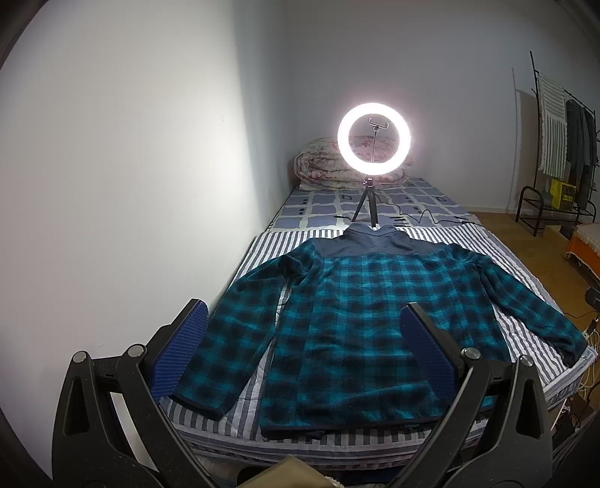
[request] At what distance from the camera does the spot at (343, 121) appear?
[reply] Roughly 809 mm from the viewpoint.
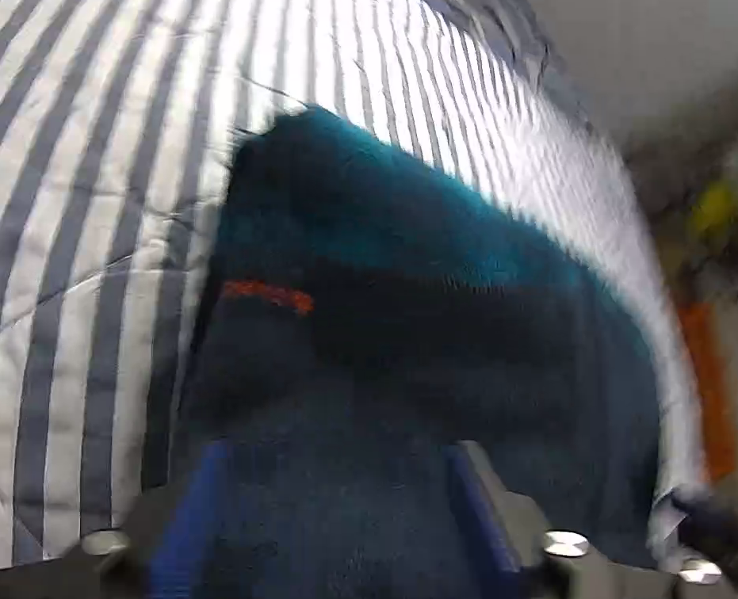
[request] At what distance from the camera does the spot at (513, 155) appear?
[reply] Roughly 442 mm from the viewpoint.
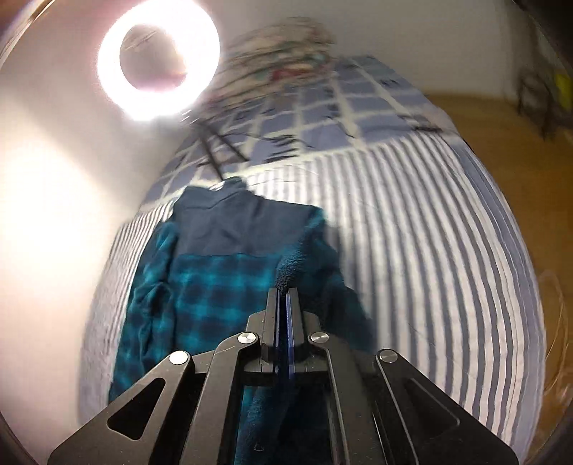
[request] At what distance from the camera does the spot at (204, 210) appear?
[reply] Roughly 401 mm from the viewpoint.
